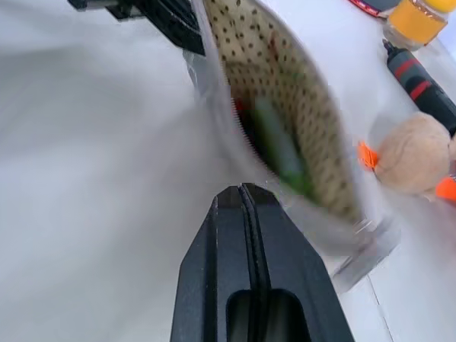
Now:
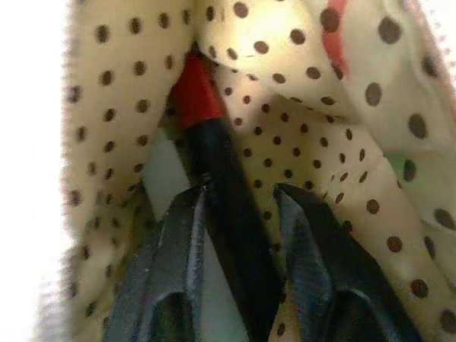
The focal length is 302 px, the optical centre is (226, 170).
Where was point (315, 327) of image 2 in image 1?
on the gripper
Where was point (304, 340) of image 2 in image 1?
on the gripper
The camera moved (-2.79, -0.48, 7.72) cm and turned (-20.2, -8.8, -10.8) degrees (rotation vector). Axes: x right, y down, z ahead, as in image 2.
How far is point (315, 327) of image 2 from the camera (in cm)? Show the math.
Same point in image 1: it moves with the camera, so can't triangulate
Depth ~ 6.6 cm
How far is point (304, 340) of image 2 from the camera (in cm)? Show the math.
Same point in image 1: it moves with the camera, so can't triangulate
Depth ~ 7.2 cm
